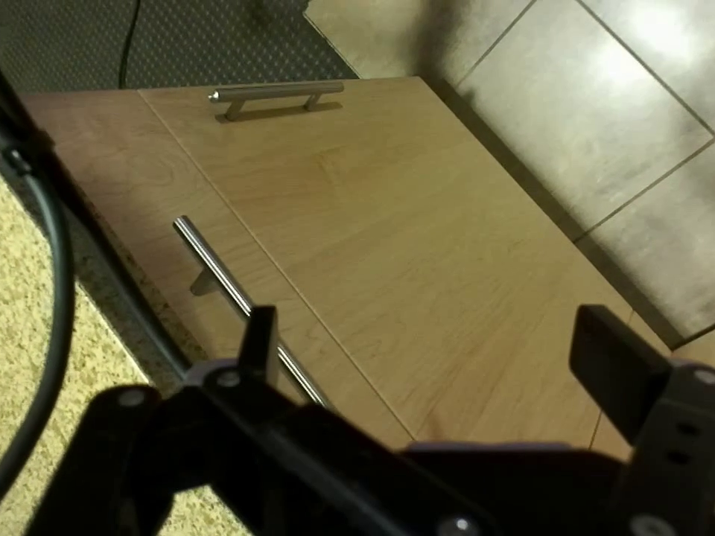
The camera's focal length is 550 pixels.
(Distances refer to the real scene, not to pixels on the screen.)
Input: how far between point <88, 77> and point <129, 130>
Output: 1.304 m
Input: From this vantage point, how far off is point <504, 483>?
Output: 0.089 m
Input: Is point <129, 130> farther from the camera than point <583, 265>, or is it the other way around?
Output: Point <583, 265>
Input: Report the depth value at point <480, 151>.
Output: 0.879 m
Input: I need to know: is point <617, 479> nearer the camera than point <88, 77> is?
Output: Yes
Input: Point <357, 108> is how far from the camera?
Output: 0.705 m
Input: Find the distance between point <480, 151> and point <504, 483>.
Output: 0.837 m
